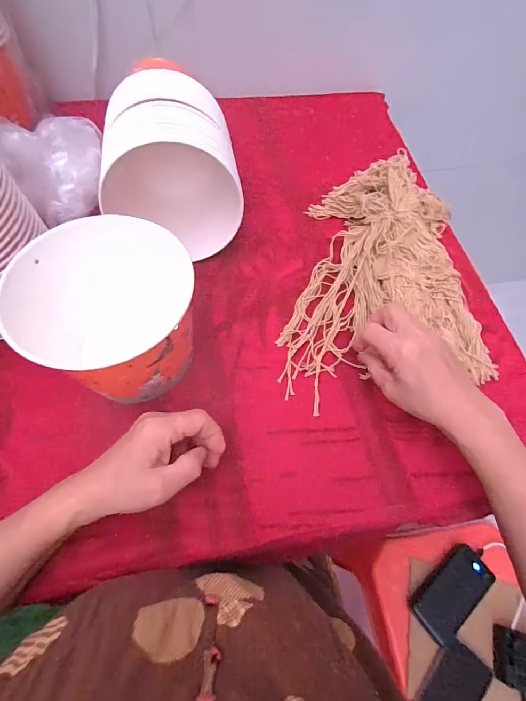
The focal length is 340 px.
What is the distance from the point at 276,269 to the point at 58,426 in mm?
339

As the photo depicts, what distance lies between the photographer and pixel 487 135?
1555 mm

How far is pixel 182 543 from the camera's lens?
0.321 metres

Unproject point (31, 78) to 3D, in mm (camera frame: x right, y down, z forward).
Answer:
(-375, -442, 546)

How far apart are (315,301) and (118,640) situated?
38.8 centimetres

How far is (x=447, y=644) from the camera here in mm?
552

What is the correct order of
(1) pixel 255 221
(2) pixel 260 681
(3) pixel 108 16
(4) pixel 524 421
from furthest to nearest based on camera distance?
(3) pixel 108 16
(1) pixel 255 221
(4) pixel 524 421
(2) pixel 260 681

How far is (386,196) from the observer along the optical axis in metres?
0.504

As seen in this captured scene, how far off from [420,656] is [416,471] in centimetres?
43.3

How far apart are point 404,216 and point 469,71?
1.577 metres

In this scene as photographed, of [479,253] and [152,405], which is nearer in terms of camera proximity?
[152,405]

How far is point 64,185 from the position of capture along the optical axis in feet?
1.290

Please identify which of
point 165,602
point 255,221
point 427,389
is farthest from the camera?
point 255,221

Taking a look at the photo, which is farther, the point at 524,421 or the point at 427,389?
the point at 524,421

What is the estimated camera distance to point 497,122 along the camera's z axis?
151.8cm

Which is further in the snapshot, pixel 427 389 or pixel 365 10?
pixel 365 10

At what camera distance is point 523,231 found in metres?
1.659

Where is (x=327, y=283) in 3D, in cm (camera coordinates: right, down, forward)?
(9.1, -9.4, 47.1)

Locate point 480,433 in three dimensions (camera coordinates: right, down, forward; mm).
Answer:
(177, 68, 273)

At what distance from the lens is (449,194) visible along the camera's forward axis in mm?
1791

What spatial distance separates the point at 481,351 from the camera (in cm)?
41.6

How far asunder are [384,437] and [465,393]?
0.111 meters

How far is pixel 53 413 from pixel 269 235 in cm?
37.1
